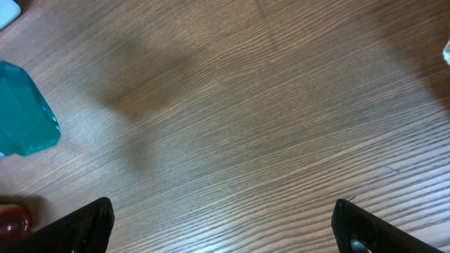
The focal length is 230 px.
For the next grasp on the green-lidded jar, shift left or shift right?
left

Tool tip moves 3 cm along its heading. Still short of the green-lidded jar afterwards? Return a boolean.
True

